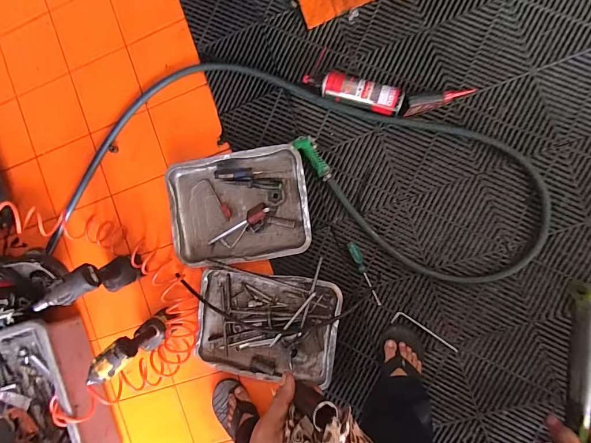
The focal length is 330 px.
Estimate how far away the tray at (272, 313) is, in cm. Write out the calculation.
Edges: (198, 316), (337, 336)
Physical size across the view ≈ 38.7 cm
Apparent size = √((337 - 198)² + (336 - 316)²) = 140 px
Distance from the camera = focal length · physical size / apparent size = 330 · 38.7 / 140 = 91.2 cm
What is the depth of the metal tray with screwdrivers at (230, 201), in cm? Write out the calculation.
Edges: (171, 216), (308, 198)
Physical size across the view ≈ 38.5 cm
Apparent size = √((308 - 171)² + (216 - 198)²) = 138 px
Distance from the camera = focal length · physical size / apparent size = 330 · 38.5 / 138 = 92.1 cm
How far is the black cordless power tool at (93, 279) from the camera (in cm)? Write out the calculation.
Edges: (32, 306), (142, 274)
Physical size across the view ≈ 29.7 cm
Apparent size = √((142 - 32)² + (306 - 274)²) = 115 px
Distance from the camera = focal length · physical size / apparent size = 330 · 29.7 / 115 = 85.2 cm
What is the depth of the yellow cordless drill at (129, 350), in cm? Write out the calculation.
Edges: (87, 373), (174, 315)
Physical size across the view ≈ 26.5 cm
Apparent size = √((174 - 87)² + (373 - 315)²) = 105 px
Distance from the camera = focal length · physical size / apparent size = 330 · 26.5 / 105 = 83.3 cm
